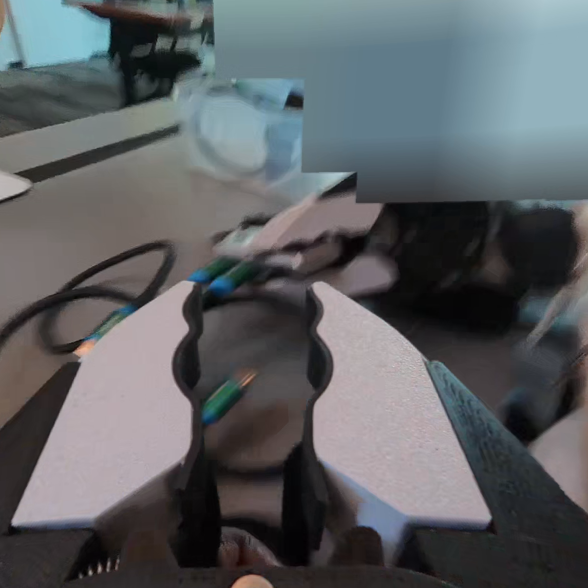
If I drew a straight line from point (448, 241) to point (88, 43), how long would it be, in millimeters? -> 6086 millimeters.
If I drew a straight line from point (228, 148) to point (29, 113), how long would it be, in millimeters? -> 3391 millimeters.
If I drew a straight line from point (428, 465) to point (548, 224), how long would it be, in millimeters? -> 162 millimeters.
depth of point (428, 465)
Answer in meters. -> 0.071 meters.
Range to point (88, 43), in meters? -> 4.928 meters.
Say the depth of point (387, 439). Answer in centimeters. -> 7.5 centimeters.
